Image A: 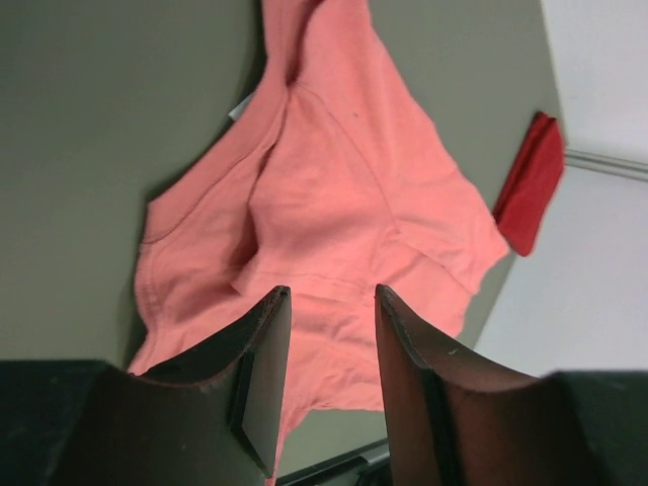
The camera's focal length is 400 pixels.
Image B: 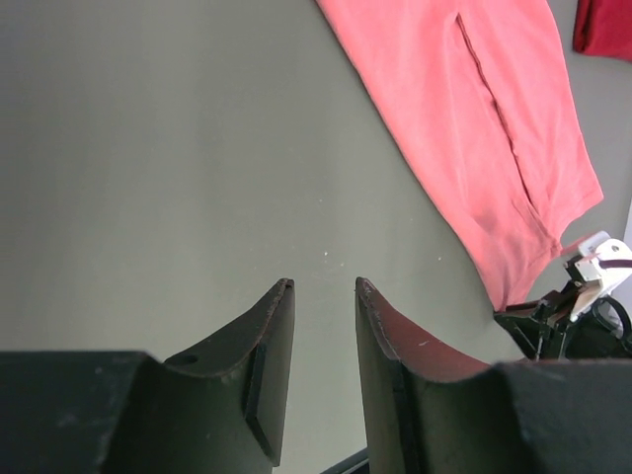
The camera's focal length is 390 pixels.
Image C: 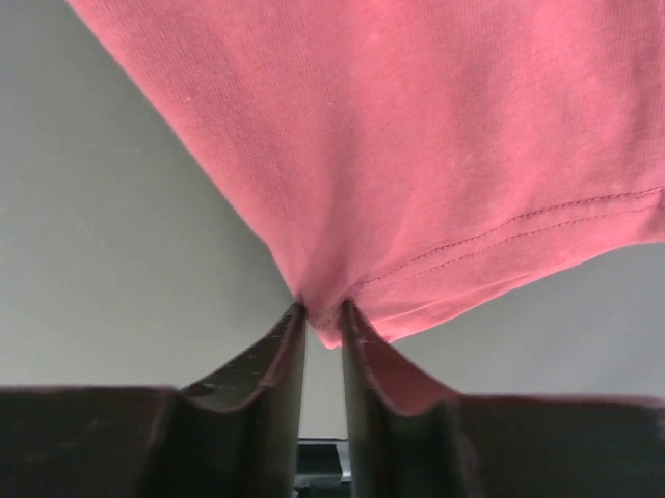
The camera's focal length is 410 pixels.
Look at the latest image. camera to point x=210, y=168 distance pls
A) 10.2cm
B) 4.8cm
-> A
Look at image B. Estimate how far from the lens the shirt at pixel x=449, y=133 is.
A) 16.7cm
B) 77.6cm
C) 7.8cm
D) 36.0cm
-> D
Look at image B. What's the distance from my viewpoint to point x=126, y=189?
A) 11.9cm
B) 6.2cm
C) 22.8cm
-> C
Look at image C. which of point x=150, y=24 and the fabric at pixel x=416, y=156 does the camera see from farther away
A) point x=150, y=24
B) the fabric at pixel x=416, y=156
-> B
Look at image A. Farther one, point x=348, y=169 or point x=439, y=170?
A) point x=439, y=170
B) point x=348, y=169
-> A
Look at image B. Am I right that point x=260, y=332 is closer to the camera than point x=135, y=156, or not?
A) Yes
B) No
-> A
